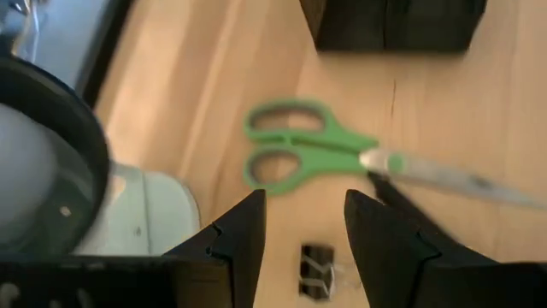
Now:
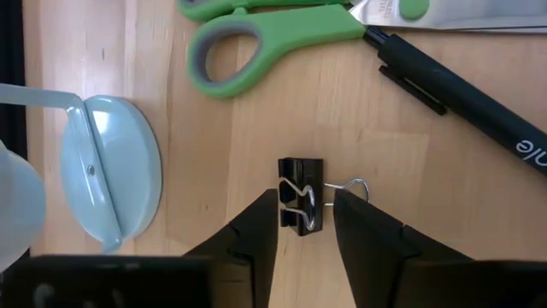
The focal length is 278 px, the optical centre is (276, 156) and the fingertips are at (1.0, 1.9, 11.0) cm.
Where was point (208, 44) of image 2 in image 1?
[259, 157]
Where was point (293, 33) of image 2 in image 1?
[322, 164]
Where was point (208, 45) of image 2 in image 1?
[260, 158]
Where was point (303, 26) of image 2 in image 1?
[329, 161]
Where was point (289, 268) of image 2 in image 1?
out of view
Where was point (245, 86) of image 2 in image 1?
[283, 190]
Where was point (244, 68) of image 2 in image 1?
[283, 178]
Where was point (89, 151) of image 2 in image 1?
[139, 216]
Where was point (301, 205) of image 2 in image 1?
[318, 276]
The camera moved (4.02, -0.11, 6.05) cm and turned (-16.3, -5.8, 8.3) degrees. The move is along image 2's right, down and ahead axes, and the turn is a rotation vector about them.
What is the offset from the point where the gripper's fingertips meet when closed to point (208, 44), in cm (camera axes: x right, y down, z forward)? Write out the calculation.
Match in image 1: (259, 157)
Lens distortion: small
With the camera's turn undone = (259, 157) rotated by (16.3, 5.8, -8.3) degrees = (282, 77)
Parallax in x = 282 - 208 = 74 px
Pixels from centre = 282 - 276 = 6 px
Depth = (focal length * move right - pixels from centre * move ahead) / parallax = (278 * 4.02 - 6 * 6.05) / 74 = (1117.56 - 36.3) / 74 = 1081.26 / 74 = 14.6 cm
Right of the camera = (x - centre x) * depth / focal length = (208 - 276) * 14.6 / 278 = -3.6 cm
Down from the camera = (y - centre y) * depth / focal length = (44 - 156) * 14.6 / 278 = -5.9 cm
Offset = (right, down, depth) - fingertips = (-3.6, -5.9, 14.6) - (1.0, 1.9, 11.0) = (-4.6, -7.8, 3.6) cm
Between the fingers? no
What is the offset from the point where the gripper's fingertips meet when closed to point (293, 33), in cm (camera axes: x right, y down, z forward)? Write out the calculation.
Match in image 1: (322, 164)
Lens distortion: small
With the camera's turn undone = (322, 164) rotated by (16.3, 5.8, -8.3) degrees = (349, 73)
Parallax in x = 349 - 293 = 56 px
Pixels from centre = 349 - 276 = 73 px
Depth = (focal length * move right - pixels from centre * move ahead) / parallax = (278 * 4.02 - 73 * 6.05) / 56 = (1117.56 - 441.65) / 56 = 675.91 / 56 = 12.1 cm
Right of the camera = (x - centre x) * depth / focal length = (293 - 276) * 12.1 / 278 = 0.7 cm
Down from the camera = (y - centre y) * depth / focal length = (33 - 156) * 12.1 / 278 = -5.4 cm
Offset = (right, down, depth) - fingertips = (0.7, -5.4, 12.1) - (1.0, 1.9, 11.0) = (-0.3, -7.3, 1.1) cm
Between the fingers? no
